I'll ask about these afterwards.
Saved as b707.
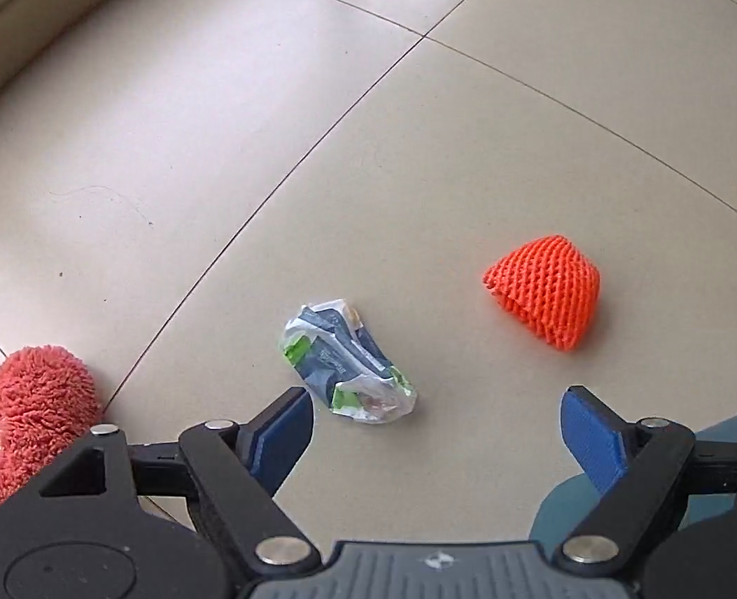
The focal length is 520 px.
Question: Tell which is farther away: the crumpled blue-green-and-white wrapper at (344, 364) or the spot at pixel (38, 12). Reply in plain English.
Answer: I'd go with the spot at pixel (38, 12).

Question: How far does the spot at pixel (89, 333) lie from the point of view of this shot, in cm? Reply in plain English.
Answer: That's 44.9 cm.

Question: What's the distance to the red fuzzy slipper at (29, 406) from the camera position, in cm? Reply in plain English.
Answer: Depth: 33.6 cm.

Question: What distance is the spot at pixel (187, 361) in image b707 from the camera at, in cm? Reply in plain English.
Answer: Close to 44.3 cm.

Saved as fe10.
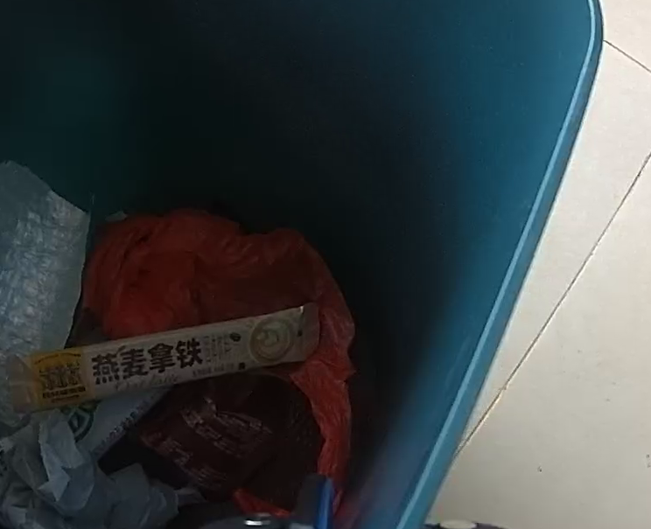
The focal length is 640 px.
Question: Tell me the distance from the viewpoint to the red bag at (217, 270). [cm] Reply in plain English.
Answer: The red bag at (217, 270) sits about 27.1 cm away.

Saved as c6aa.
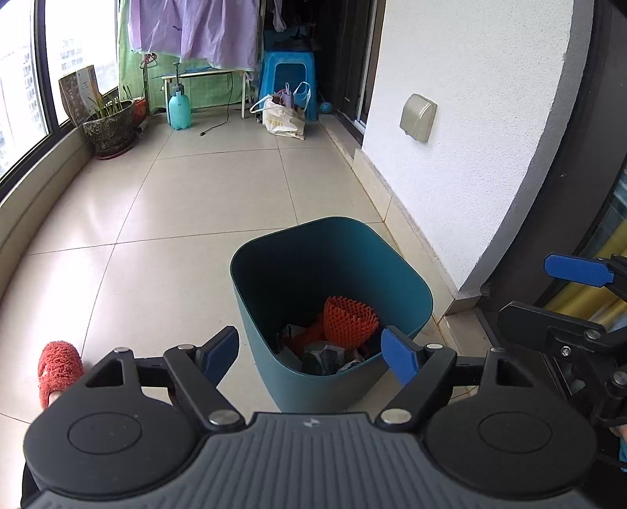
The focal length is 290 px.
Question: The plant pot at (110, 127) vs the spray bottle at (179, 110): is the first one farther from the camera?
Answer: Nope

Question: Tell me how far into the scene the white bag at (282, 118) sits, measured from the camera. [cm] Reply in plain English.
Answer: Its depth is about 129.7 cm.

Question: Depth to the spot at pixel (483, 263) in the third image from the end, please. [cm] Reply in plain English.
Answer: Around 48.2 cm.

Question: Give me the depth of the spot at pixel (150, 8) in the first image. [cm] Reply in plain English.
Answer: That's 62.3 cm.

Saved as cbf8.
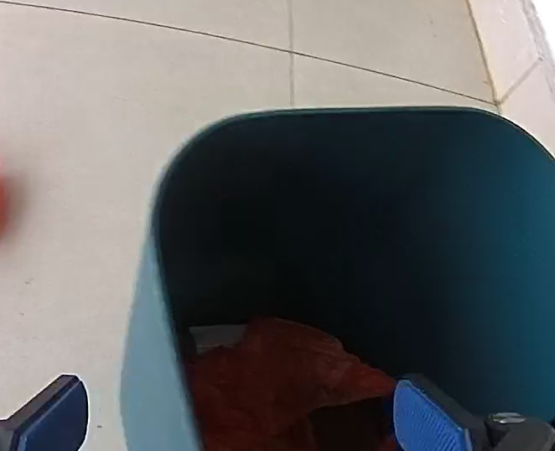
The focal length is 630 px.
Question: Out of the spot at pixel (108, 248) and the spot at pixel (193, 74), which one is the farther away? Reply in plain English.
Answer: My answer is the spot at pixel (193, 74).

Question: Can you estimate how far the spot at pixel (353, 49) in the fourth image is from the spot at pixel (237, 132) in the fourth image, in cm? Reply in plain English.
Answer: 50.6 cm

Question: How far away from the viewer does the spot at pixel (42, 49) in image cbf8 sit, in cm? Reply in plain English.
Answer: Maybe 58.5 cm.

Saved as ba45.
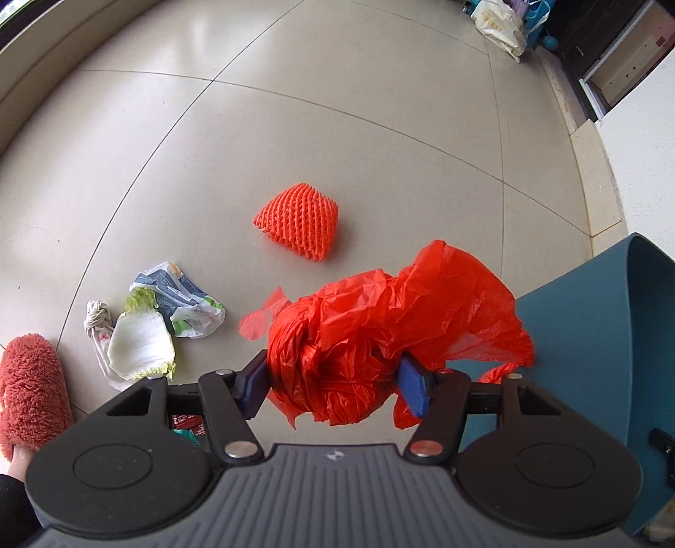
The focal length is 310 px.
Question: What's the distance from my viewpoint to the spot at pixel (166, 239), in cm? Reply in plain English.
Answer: Close to 37.8 cm.

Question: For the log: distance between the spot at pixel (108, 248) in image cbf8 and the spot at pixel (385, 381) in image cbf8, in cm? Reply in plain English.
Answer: Roughly 25.4 cm in a straight line.

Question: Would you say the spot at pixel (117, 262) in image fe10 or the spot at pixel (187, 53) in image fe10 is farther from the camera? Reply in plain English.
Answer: The spot at pixel (117, 262) in image fe10 is more distant.

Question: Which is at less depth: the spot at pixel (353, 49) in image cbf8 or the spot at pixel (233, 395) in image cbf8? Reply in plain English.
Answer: That's the spot at pixel (233, 395) in image cbf8.

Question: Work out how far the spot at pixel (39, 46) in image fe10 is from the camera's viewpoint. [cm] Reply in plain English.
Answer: The spot at pixel (39, 46) in image fe10 sits about 21.4 cm away.

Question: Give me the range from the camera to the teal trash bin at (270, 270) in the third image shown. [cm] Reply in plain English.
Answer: It's about 45.4 cm away.

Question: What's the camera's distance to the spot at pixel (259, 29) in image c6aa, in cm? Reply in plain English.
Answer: It's 118.0 cm away.

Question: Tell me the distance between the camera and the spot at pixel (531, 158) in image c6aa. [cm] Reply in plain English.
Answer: 33.0 cm.

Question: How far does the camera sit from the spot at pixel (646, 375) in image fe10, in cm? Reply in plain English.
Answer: Its depth is about 36.0 cm.

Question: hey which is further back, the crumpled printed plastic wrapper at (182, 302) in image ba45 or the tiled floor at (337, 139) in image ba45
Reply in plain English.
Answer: The tiled floor, it's more distant.

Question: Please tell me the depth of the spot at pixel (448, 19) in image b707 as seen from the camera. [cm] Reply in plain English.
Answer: Roughly 61.6 cm.

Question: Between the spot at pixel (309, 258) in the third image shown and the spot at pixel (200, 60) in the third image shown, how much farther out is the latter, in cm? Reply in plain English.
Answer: Roughly 79.4 cm farther from the camera.

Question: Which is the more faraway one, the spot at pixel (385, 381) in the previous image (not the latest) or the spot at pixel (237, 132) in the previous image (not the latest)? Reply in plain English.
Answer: I think the spot at pixel (385, 381) in the previous image (not the latest).

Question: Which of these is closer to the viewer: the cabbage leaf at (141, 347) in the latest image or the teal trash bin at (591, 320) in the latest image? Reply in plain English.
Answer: It's the teal trash bin.

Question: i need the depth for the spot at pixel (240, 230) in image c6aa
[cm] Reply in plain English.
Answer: About 84.4 cm.

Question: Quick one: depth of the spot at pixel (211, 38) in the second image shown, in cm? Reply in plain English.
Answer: 21.2 cm or so.

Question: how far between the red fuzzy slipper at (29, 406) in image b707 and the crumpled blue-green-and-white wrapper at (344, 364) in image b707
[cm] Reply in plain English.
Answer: Straight line: 25.6 cm.

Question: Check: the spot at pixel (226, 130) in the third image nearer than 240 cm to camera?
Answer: Yep

